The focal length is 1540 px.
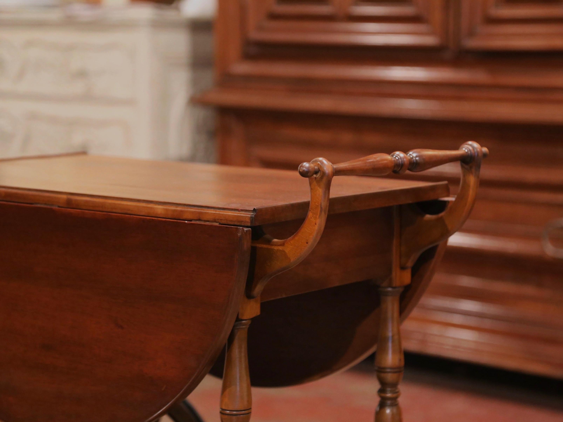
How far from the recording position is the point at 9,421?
2.58m

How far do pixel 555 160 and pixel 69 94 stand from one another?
2.07m

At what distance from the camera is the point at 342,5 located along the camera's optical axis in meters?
4.80

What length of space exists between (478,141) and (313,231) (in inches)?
102

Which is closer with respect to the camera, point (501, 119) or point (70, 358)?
point (70, 358)

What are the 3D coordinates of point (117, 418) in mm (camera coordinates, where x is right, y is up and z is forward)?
(-249, -314, 2343)

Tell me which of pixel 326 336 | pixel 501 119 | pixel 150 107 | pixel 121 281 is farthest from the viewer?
pixel 150 107

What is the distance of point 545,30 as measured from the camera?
14.1 ft

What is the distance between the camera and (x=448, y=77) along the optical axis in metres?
4.56

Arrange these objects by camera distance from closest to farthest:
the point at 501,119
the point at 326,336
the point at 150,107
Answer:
the point at 326,336, the point at 501,119, the point at 150,107

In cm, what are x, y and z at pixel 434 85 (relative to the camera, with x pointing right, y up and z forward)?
(46, 38, 461)

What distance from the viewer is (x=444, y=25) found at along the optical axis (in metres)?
4.57

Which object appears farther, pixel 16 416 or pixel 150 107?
pixel 150 107

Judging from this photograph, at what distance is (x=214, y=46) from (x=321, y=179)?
329 cm

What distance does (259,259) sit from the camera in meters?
2.16

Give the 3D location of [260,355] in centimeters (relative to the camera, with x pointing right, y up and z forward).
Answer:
(-4, -28, 301)

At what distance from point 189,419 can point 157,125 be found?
2.34m

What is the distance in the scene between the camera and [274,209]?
6.97ft

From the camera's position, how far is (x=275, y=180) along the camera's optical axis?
2821mm

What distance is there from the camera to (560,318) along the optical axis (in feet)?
14.6

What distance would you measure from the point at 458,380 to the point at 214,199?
2.90 m

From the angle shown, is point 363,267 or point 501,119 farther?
point 501,119

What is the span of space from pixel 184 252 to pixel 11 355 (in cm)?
52
